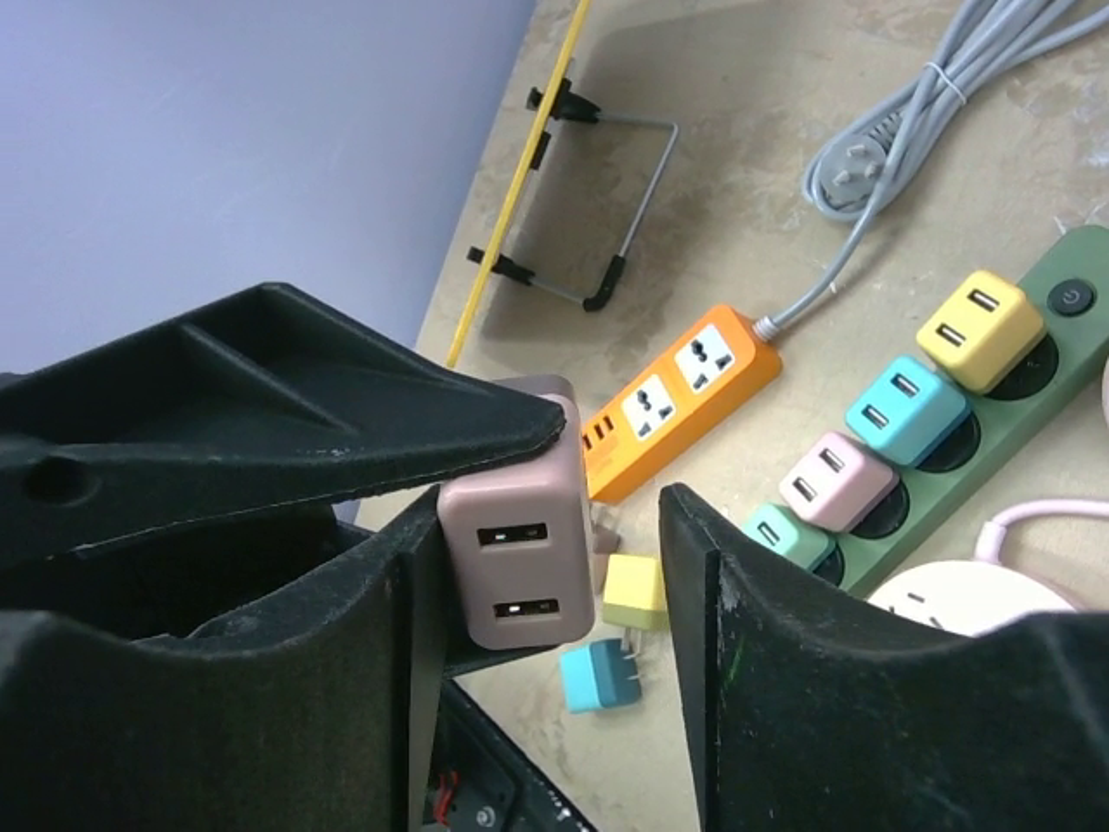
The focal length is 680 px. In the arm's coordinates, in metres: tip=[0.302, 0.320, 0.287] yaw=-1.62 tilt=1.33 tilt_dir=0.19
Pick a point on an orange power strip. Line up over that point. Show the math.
Orange power strip: pixel (718, 364)
Where the gripper would land: (560, 497)
Offset right in the image ~ -0.092 m (as if seen from straight overhead; perspective puts the point's pixel right of the landing spot)
Offset up in the image ~ 0.136 m
Image right, in the arm's axes = (cos(yaw), sin(yaw)) = (cos(-1.62), sin(-1.62)) = (-0.049, -0.999)
Image up, in the arm's axes = (-sin(yaw), cos(yaw)) = (0.999, -0.049)
Move = offset right * image right + offset up * image up = -0.092 * (-0.049, -0.999) + 0.136 * (0.999, -0.049) = (0.140, 0.085) m
New position = tip + move = (0.302, 0.320) + (0.140, 0.085) = (0.442, 0.405) m
Distance to move = sqrt(0.140**2 + 0.085**2) = 0.164 m
Already lined up (within 0.02 m)? 0.164 >= 0.02, so no
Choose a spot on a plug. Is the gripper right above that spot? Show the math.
Plug: pixel (988, 325)
Where the gripper would land: (560, 497)
Offset right in the image ~ 0.057 m
Offset up in the image ~ 0.093 m
Image right, in the arm's axes = (cos(yaw), sin(yaw)) = (cos(-1.62), sin(-1.62)) = (-0.049, -0.999)
Image up, in the arm's axes = (-sin(yaw), cos(yaw)) = (0.999, -0.049)
Move = offset right * image right + offset up * image up = 0.057 * (-0.049, -0.999) + 0.093 * (0.999, -0.049) = (0.090, -0.061) m
New position = tip + move = (0.302, 0.320) + (0.090, -0.061) = (0.392, 0.259) m
Distance to move = sqrt(0.090**2 + (-0.061)**2) = 0.109 m
Lined up (within 0.02 m)? 0.109 >= 0.02, so no
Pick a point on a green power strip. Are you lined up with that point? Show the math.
Green power strip: pixel (1080, 255)
Where the gripper would land: (560, 497)
Offset right in the image ~ 0.090 m
Offset up in the image ~ 0.134 m
Image right, in the arm's axes = (cos(yaw), sin(yaw)) = (cos(-1.62), sin(-1.62)) = (-0.049, -0.999)
Image up, in the arm's axes = (-sin(yaw), cos(yaw)) = (0.999, -0.049)
Move = offset right * image right + offset up * image up = 0.090 * (-0.049, -0.999) + 0.134 * (0.999, -0.049) = (0.129, -0.096) m
New position = tip + move = (0.302, 0.320) + (0.129, -0.096) = (0.431, 0.224) m
Distance to move = sqrt(0.129**2 + (-0.096)**2) = 0.161 m
Lined up (within 0.02 m)? 0.161 >= 0.02, so no
